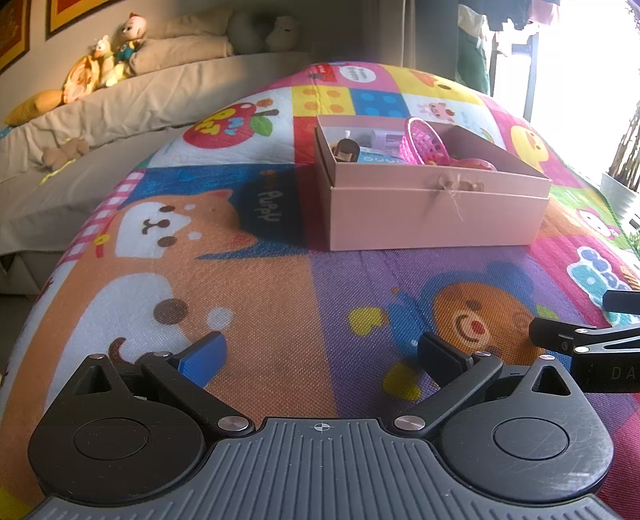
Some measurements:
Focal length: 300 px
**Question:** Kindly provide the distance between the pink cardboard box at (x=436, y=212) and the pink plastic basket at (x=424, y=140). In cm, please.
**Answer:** 14.9

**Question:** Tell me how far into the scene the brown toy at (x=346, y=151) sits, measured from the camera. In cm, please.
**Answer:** 24.0

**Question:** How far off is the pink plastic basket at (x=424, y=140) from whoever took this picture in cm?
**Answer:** 30.2

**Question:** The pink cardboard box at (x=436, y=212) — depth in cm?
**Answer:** 19.9

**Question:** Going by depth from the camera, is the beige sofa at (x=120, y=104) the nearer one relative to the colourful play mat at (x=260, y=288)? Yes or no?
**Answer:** no

